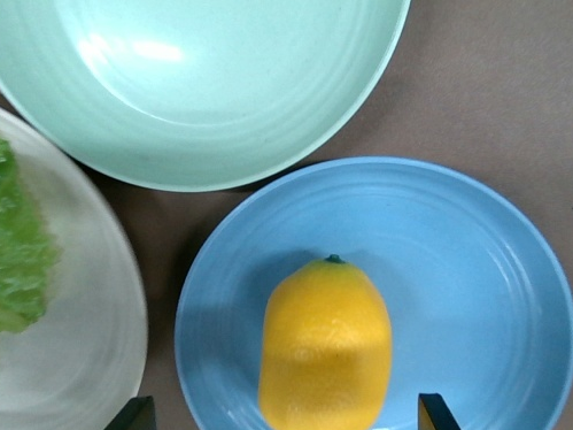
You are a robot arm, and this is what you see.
Prompt: Say how much deeper the surface at <297, 33> sits than the surface at <116, 428>. Answer in inches. A rough figure will do. Answer in a sentence.
Response: The difference in camera distance, the surface at <297, 33> minus the surface at <116, 428>, is 3 inches.

Prompt: whats closer to the camera the surface at <214, 278> or the surface at <294, 413>
Answer in a sentence.
Response: Between the surface at <214, 278> and the surface at <294, 413>, the lens is nearest to the surface at <294, 413>.

Prompt: How far from the camera would you say the surface at <32, 219> is (inches)? A rough figure will do. Answer in a sentence.
Response: The camera is separated from the surface at <32, 219> by 9 inches.

Prompt: Which one's further back, the surface at <291, 231> or the surface at <435, 417>? Answer in a sentence.
Response: In terms of distance to the camera, between the surface at <291, 231> and the surface at <435, 417> the larger belongs to the surface at <291, 231>.

Prompt: Say how far the surface at <294, 413> is from the surface at <116, 428>. Answer in inches. A rough figure will do. Answer in a sentence.
Response: The segment joining the surface at <294, 413> and the surface at <116, 428> has a length of 3 inches.

